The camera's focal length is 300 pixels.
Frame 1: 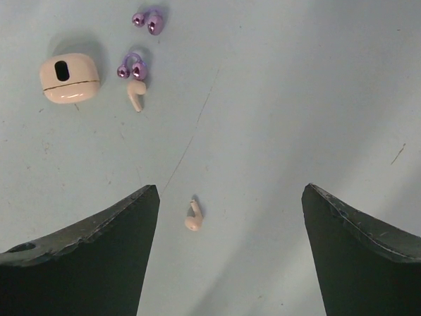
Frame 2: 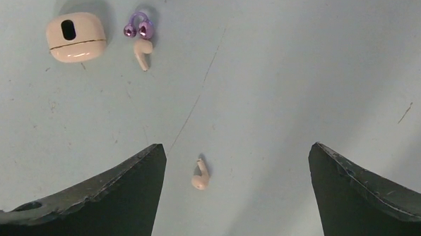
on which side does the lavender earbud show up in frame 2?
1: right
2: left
2
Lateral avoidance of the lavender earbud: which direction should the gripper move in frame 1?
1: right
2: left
1
